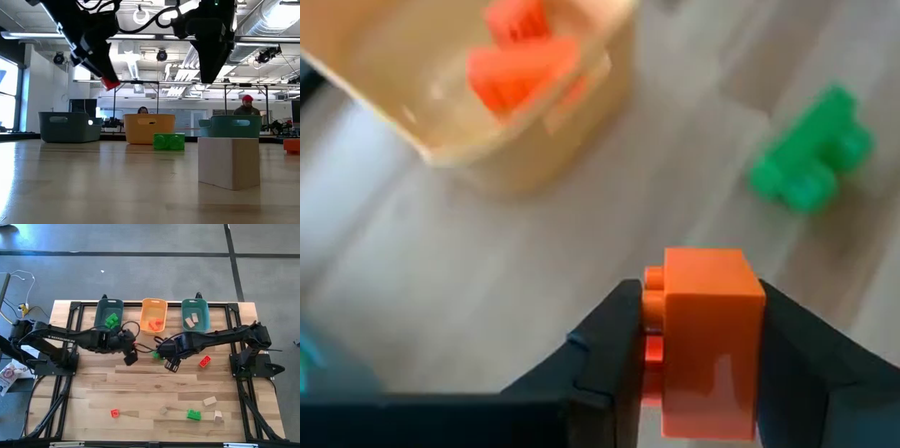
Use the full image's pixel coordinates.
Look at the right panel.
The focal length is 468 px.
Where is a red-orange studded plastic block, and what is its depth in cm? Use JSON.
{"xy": [703, 338], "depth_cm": 8.7}
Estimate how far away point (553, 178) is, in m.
0.271
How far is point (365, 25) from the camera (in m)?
0.314
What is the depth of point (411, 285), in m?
0.261
